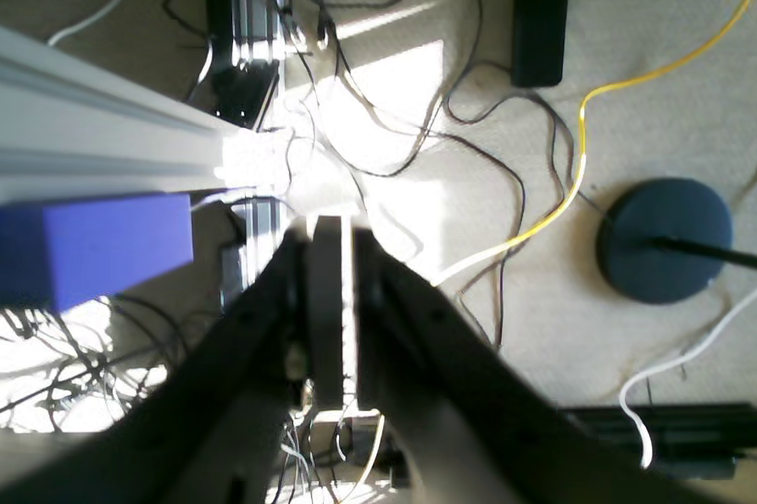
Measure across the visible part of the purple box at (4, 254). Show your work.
True size ≈ 3.7 cm
Opposite edges: (1, 206), (8, 306)
Size in the image = √((8 - 1)² + (306 - 206)²) = 100 px
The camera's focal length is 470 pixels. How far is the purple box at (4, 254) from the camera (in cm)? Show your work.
Depth = focal length · true size / size in the image = 470 · 3.7 / 100 = 17.4 cm
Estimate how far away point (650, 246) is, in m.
0.81
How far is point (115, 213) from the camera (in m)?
0.21
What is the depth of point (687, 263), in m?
0.82
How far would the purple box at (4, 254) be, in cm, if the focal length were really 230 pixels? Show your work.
Depth = focal length · true size / size in the image = 230 · 3.7 / 100 = 8.5 cm
